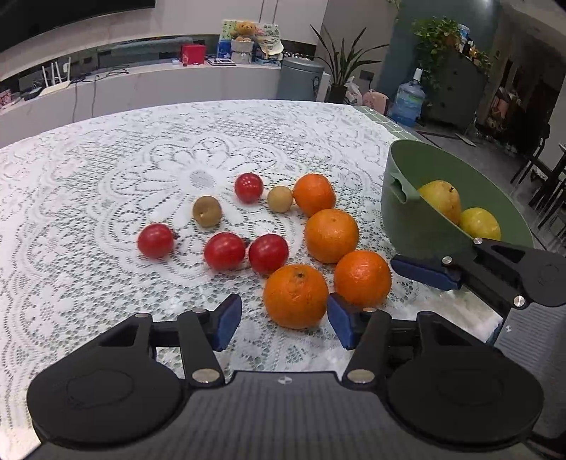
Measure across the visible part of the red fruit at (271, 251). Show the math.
Physical span ≈ 3.2 cm
Endpoints: (250, 262), (287, 244)
Apparent span = √((287 - 250)² + (262 - 244)²) = 41 px
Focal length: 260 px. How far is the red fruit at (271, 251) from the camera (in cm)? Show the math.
Distance from the camera = focal length · physical span / apparent span = 260 · 3.2 / 41 = 20.3 cm
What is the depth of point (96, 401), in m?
0.041
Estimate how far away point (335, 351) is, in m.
0.170
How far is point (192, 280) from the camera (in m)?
0.190
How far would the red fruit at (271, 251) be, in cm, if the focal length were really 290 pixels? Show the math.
Distance from the camera = focal length · physical span / apparent span = 290 · 3.2 / 41 = 22.6 cm
